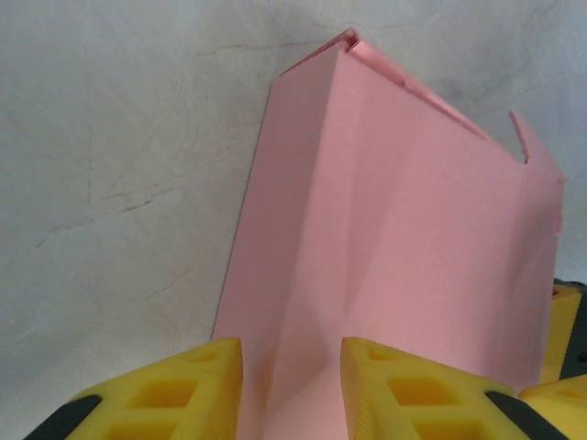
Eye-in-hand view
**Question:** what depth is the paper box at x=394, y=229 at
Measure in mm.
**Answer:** About 110 mm.

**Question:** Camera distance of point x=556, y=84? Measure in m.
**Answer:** Around 0.282 m.

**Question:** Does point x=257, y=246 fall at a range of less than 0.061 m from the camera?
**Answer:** no

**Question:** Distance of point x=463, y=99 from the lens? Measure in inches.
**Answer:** Close to 8.2 in.

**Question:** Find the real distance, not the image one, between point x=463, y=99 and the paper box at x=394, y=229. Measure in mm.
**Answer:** Close to 140 mm.

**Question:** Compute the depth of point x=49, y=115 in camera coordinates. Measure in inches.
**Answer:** 3.8 in.

